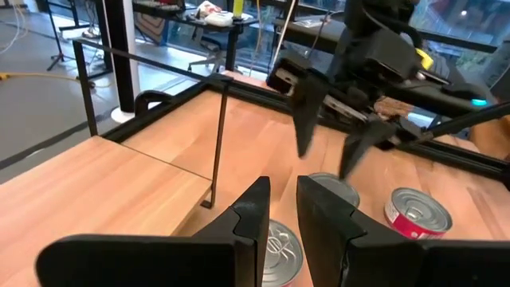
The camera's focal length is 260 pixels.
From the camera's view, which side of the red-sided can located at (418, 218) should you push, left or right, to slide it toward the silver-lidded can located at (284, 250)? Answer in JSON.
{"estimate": "right"}

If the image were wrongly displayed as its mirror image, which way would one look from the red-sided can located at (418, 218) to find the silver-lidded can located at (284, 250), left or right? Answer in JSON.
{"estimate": "right"}

